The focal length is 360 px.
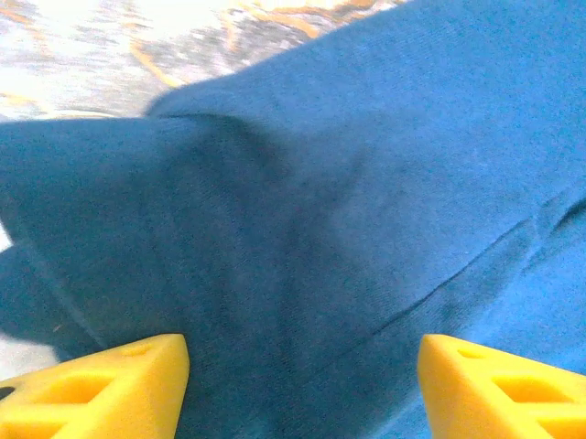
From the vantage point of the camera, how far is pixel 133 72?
8.7cm

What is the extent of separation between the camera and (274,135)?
98mm

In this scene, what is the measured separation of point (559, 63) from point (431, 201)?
7.7cm

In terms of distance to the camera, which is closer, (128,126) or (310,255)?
(128,126)

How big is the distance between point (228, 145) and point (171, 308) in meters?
0.046

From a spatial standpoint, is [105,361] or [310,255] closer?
[105,361]

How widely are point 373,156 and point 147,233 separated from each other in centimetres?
6.9

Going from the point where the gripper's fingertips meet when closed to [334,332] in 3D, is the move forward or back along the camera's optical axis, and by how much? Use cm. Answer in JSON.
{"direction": "forward", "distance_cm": 2.0}

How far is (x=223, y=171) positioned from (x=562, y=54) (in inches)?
5.34

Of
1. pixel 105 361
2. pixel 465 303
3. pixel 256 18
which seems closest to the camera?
pixel 105 361

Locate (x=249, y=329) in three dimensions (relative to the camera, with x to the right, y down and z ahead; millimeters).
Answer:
(-14, 32, 104)

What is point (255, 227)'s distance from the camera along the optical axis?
4.06 inches

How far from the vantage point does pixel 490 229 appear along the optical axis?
0.427 ft

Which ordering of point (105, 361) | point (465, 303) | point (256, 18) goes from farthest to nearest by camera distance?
point (465, 303) > point (256, 18) > point (105, 361)

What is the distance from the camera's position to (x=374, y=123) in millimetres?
110

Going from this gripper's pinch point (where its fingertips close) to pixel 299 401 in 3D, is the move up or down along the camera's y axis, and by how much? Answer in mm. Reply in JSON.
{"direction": "down", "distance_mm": 22}

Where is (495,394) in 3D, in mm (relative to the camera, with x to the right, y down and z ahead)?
(35, 31, 62)

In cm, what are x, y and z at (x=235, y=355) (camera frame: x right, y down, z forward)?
(-1.8, 3.9, 10.4)

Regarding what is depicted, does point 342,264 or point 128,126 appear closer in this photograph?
point 128,126

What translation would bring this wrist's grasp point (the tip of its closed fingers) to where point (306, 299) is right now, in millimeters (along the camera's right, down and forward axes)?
(1, -11, 17)

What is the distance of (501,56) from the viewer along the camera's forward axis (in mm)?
126

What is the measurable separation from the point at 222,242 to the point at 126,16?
0.061 m

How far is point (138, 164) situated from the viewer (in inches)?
3.51

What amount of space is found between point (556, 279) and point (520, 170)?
5.1 cm

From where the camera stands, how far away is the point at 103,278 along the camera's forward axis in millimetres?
89

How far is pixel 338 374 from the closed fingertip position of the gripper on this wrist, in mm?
28

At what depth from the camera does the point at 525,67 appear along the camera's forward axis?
130 mm
